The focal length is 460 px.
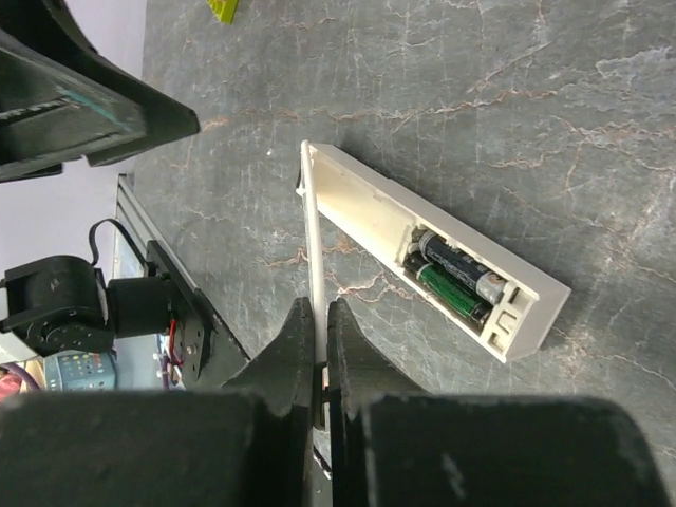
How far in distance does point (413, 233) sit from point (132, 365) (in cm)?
62.1

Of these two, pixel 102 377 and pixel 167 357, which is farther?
pixel 102 377

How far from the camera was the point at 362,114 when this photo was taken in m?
0.245

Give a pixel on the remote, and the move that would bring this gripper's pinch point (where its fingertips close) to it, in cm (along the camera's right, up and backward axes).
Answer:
[370,201], offset (1.9, 4.1, -6.0)

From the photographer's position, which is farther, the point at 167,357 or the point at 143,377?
the point at 143,377

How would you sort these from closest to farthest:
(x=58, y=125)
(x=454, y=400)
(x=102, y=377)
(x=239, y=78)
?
(x=454, y=400)
(x=58, y=125)
(x=239, y=78)
(x=102, y=377)

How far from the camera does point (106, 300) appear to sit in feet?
1.443

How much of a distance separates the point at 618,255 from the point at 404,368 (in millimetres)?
114

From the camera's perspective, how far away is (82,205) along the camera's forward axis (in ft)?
2.290

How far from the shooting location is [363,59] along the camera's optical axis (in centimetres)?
24.2

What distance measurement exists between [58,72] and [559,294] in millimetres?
224

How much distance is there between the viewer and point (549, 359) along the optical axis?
0.169m

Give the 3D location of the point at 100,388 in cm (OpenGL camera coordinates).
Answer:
(-40.2, -22.9, -76.1)

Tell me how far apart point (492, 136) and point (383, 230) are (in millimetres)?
59

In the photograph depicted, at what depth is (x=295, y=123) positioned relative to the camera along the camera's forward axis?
29.8 centimetres

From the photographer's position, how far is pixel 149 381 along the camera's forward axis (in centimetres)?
60.9

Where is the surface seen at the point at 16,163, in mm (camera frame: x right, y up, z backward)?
(-149, 42, -206)

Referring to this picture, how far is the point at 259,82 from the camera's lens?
13.15 inches
